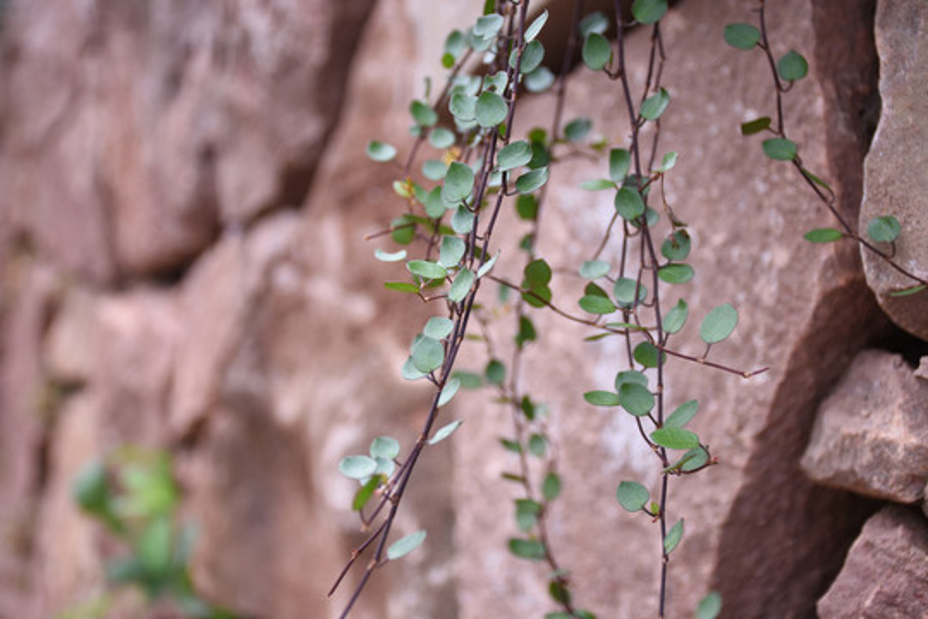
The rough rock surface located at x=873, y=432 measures 6 centimeters across.
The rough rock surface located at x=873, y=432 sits 52 centimeters from the camera.
